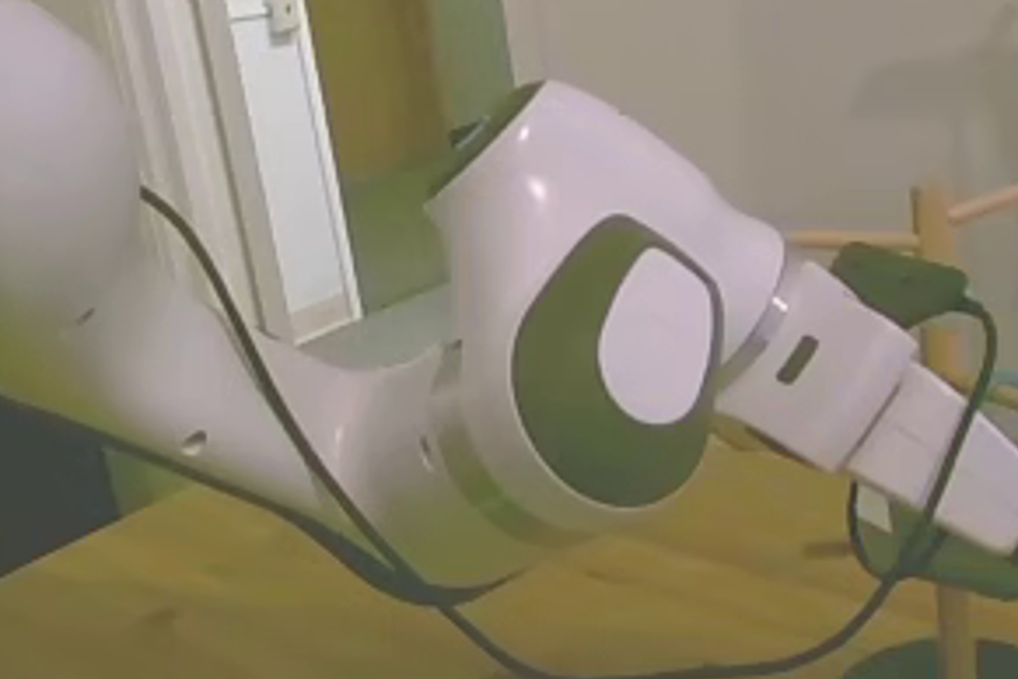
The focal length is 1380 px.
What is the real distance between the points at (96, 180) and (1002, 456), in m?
0.340
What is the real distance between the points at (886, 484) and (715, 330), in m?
0.089
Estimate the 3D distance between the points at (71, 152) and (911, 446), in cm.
31.5
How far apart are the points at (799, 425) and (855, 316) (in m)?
0.048
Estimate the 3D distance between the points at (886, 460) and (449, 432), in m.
0.166
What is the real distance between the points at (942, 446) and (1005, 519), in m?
0.040
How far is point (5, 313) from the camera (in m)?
0.399
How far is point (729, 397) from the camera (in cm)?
56.0
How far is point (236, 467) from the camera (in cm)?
52.3
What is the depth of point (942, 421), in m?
0.524
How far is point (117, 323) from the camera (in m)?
0.461
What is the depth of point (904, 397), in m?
0.531
